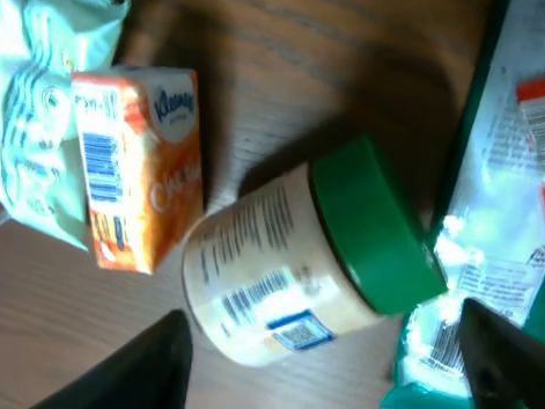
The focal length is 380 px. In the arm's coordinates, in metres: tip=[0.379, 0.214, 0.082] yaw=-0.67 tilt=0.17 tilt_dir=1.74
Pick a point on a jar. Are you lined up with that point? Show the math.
Jar: at (310, 262)
Spot straight below the gripper: (324, 288)
Offset right in the image ≈ -0.005 m
Offset up in the image ≈ 0.008 m
Image right, in the arm's axes = (cos(yaw), sin(yaw)) = (cos(-0.67), sin(-0.67)) = (0.784, -0.621)
Image up, in the arm's axes = (-sin(yaw), cos(yaw)) = (0.621, 0.784)
Move = offset right × image right + offset up × image up = -0.005 × (0.784, -0.621) + 0.008 × (0.621, 0.784) = (0.001, 0.009) m
Goal = tip + move = (0.379, 0.214) + (0.001, 0.009) = (0.380, 0.223) m
Length of the move = √(0.001² + 0.009²) = 0.009 m
Lined up (within 0.02 m)? 0.009 < 0.02, so yes
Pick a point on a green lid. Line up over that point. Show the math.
Green lid: at (374, 227)
Spot straight below the gripper: (324, 288)
Offset right in the image ≈ 0.014 m
Offset up in the image ≈ 0.019 m
Image right, in the arm's axes = (cos(yaw), sin(yaw)) = (cos(-0.67), sin(-0.67)) = (0.784, -0.621)
Image up, in the arm's axes = (-sin(yaw), cos(yaw)) = (0.621, 0.784)
Move = offset right × image right + offset up × image up = 0.014 × (0.784, -0.621) + 0.019 × (0.621, 0.784) = (0.023, 0.006) m
Goal = tip + move = (0.379, 0.214) + (0.023, 0.006) = (0.402, 0.220) m
Length of the move = √(0.023² + 0.006²) = 0.024 m
Lined up before moving (within 0.02 m)? 0.024 ≥ 0.02, so no
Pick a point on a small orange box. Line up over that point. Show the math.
Small orange box: at (135, 101)
Spot straight below the gripper: (324, 288)
Offset right in the image ≈ -0.063 m
Offset up in the image ≈ 0.055 m
Image right, in the arm's axes = (cos(yaw), sin(yaw)) = (cos(-0.67), sin(-0.67)) = (0.784, -0.621)
Image up, in the arm's axes = (-sin(yaw), cos(yaw)) = (0.621, 0.784)
Move = offset right × image right + offset up × image up = -0.063 × (0.784, -0.621) + 0.055 × (0.621, 0.784) = (-0.015, 0.082) m
Goal = tip + move = (0.379, 0.214) + (-0.015, 0.082) = (0.364, 0.296) m
Length of the move = √((-0.015)² + 0.082²) = 0.083 m
Lined up before moving (within 0.02 m)? 0.083 ≥ 0.02, so no
